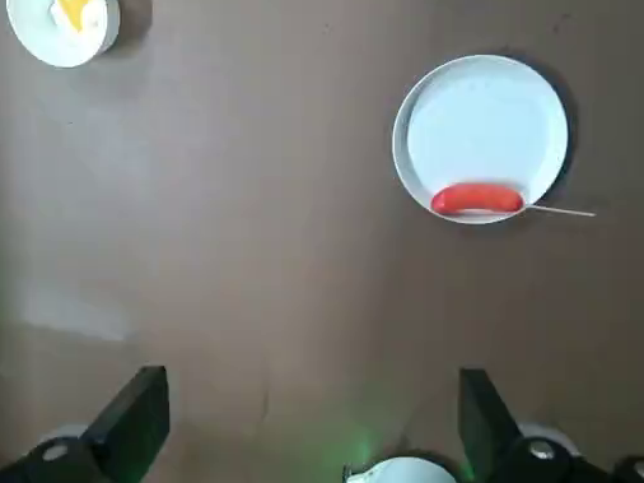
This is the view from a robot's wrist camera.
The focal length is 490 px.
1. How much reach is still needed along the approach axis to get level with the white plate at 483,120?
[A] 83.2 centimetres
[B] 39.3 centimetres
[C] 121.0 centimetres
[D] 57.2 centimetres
[B]
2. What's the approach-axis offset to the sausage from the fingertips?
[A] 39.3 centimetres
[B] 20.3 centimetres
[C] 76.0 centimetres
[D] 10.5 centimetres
[A]
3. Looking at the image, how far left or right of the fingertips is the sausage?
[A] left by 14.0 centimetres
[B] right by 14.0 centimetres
[B]
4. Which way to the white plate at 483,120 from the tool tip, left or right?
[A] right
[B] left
[A]
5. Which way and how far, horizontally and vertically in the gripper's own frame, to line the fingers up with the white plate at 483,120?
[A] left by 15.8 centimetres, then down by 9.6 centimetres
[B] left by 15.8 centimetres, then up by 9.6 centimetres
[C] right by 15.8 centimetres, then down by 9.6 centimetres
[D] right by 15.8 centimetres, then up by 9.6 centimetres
[D]
